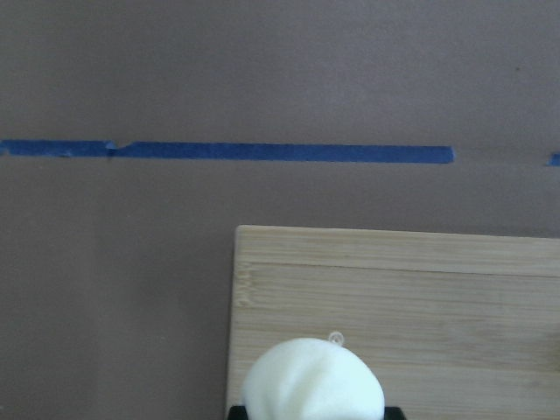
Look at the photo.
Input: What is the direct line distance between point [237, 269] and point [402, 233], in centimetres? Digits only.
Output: 8.8
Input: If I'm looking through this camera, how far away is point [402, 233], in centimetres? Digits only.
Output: 21.2
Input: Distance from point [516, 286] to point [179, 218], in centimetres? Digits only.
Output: 18.4
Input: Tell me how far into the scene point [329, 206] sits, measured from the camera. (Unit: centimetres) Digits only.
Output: 23.0
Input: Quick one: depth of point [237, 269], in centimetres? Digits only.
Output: 21.3
